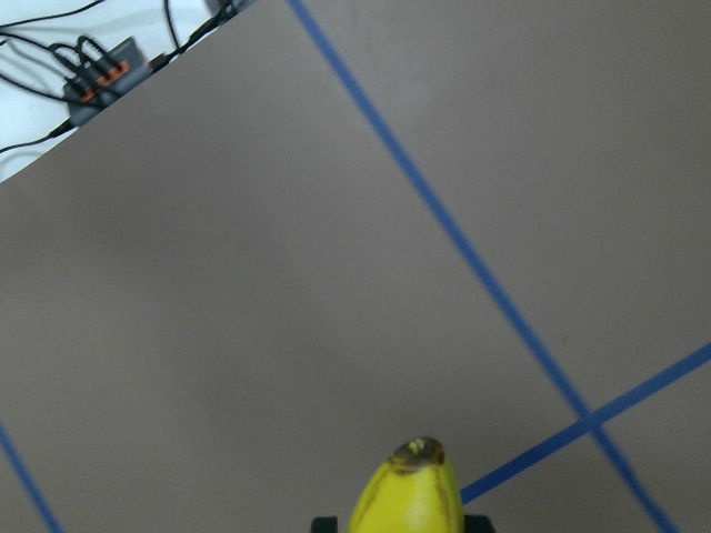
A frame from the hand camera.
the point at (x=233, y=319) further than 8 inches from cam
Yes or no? yes
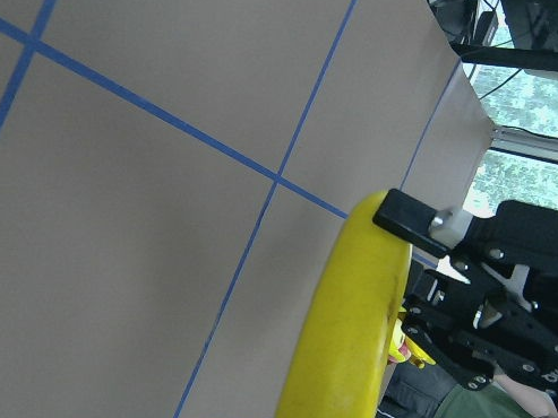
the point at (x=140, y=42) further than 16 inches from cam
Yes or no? yes
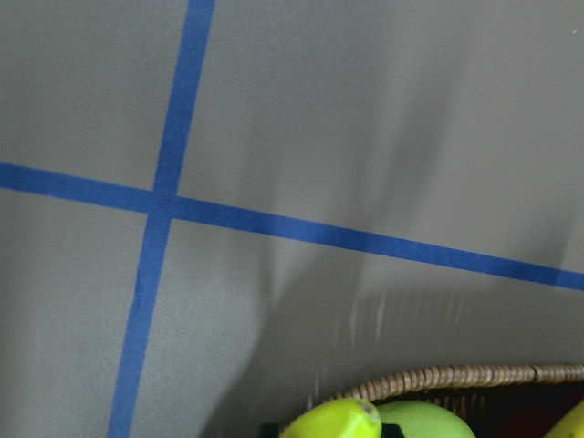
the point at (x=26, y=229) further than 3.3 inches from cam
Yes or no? yes
